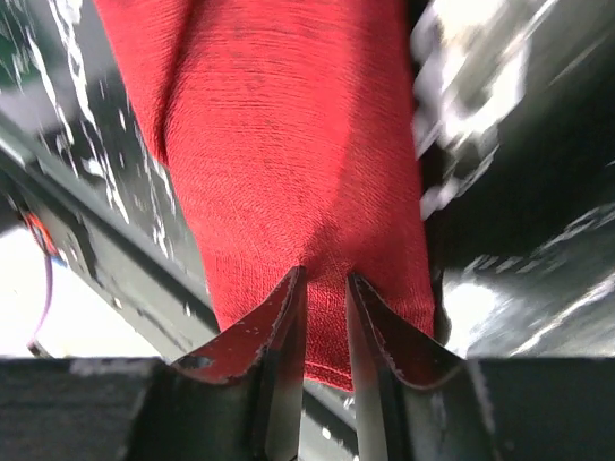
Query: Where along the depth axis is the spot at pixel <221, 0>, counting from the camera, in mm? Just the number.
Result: 109
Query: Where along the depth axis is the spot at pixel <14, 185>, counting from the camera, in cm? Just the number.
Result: 35
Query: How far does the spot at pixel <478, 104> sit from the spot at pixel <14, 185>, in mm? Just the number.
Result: 369
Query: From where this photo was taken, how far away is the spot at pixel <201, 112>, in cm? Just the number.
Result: 13
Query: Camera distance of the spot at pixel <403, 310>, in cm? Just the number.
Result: 13
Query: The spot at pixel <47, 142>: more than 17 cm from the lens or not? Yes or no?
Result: yes
